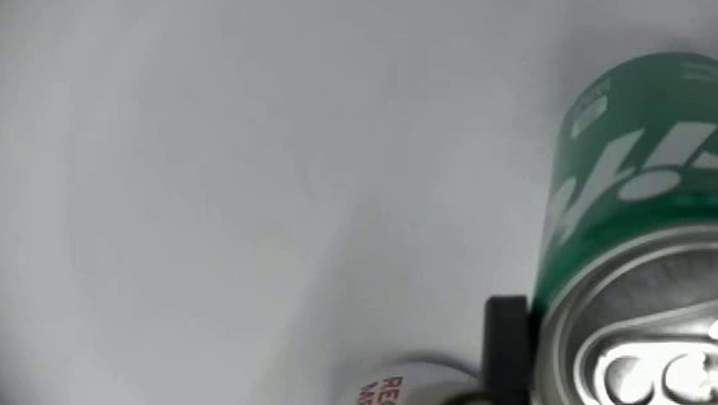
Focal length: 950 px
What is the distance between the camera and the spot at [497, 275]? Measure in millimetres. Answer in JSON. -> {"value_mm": 270}
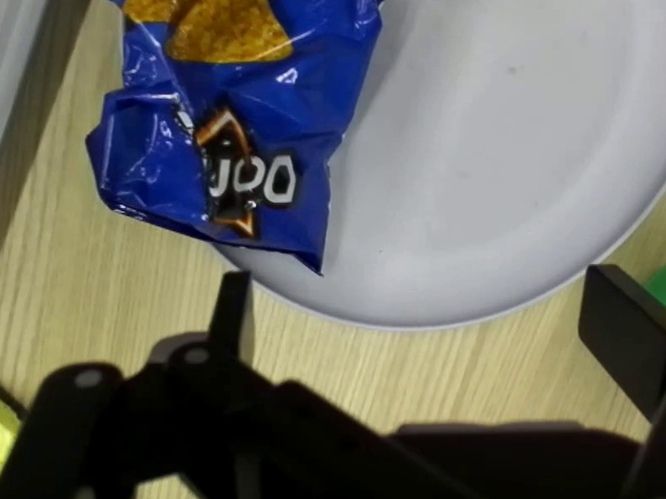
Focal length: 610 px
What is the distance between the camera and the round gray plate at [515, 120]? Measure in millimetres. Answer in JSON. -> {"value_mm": 293}
